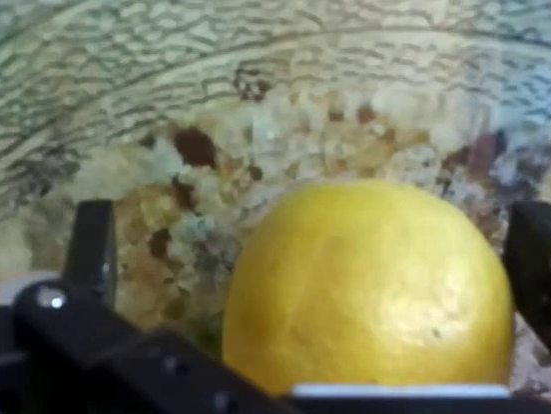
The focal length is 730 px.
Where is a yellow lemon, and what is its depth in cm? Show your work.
Pixel: (370, 287)
Opposite edges: (228, 290), (507, 280)
Apparent size = sqrt((507 - 228)^2 + (290 - 280)^2) = 279 px
Actual size ≈ 5.2 cm
Depth = focal length * actual size / apparent size = 730 * 5.2 / 279 = 13.6 cm
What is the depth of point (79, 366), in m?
0.097
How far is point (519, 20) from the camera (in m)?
0.128
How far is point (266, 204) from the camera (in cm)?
18.5
